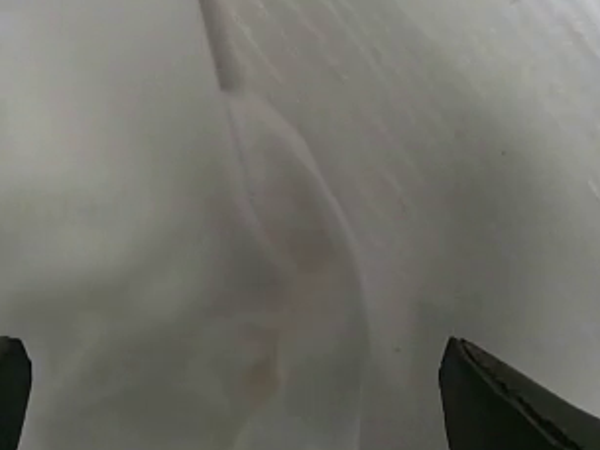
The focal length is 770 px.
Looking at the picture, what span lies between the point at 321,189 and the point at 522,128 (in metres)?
0.04

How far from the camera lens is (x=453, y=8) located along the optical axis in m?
0.15

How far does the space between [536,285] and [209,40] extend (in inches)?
3.32

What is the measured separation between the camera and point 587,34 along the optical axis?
0.15m

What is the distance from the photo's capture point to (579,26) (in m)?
0.15

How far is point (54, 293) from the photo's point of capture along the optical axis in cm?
18.2

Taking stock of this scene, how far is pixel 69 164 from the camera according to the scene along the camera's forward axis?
17.2 cm

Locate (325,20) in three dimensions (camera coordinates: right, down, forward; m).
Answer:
(0.005, -0.040, 0.154)

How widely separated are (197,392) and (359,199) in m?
0.06

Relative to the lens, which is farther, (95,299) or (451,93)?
(95,299)

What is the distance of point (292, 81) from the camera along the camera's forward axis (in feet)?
0.52

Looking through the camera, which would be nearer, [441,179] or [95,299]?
[441,179]

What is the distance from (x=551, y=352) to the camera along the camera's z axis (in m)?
0.17

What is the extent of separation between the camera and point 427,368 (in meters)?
0.17

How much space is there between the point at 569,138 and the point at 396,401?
2.69 inches

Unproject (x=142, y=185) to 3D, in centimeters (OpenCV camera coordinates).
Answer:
(-3.5, -0.9, 17.0)

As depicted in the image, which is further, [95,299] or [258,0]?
[95,299]

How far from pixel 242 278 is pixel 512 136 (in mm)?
64

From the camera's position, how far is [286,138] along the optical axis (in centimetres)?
16.2

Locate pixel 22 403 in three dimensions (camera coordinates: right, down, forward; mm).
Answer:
(-53, 34, 143)

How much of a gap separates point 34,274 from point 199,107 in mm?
59
